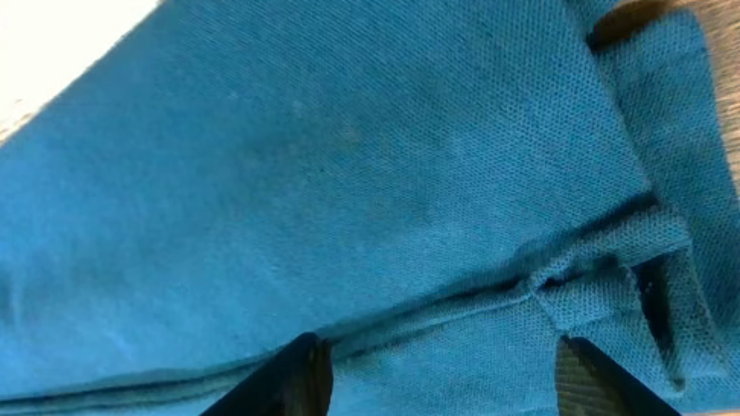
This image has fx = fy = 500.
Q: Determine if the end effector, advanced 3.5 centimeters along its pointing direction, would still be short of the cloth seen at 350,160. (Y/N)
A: Y
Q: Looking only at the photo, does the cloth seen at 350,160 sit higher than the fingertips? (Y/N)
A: Y
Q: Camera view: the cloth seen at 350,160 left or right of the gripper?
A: left
